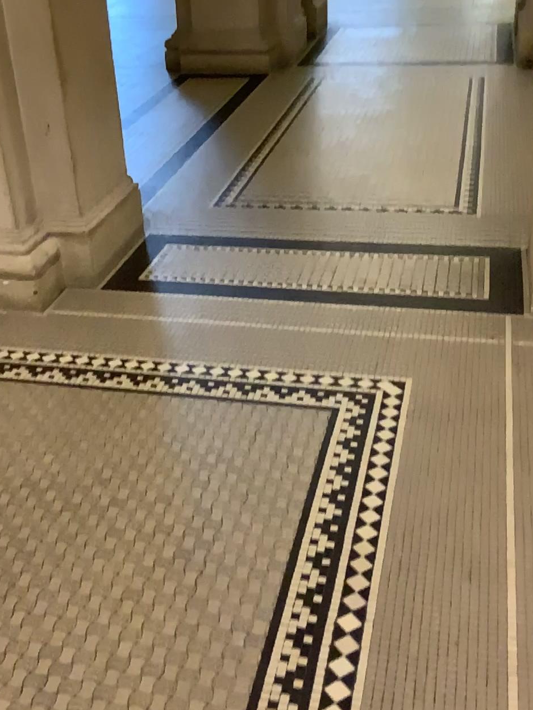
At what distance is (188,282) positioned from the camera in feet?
11.9

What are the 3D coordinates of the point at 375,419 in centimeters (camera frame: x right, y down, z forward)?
(32, 19, 271)

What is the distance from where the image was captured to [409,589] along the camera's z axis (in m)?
2.09

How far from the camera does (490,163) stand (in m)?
4.68

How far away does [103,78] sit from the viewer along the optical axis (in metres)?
3.68

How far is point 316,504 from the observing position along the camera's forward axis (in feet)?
7.80

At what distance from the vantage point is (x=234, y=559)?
2.21 m

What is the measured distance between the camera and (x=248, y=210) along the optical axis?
429 centimetres

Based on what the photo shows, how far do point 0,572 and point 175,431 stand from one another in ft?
2.33

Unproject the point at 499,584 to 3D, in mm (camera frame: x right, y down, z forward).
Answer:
(531, 526, 2097)

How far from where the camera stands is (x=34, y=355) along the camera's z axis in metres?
3.10

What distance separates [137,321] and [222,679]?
5.60 ft

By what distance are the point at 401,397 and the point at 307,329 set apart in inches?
21.2

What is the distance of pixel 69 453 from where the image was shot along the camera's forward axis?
8.61ft

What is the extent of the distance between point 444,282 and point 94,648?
2096mm

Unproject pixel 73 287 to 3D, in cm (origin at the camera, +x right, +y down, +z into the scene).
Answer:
(-77, -27, 359)
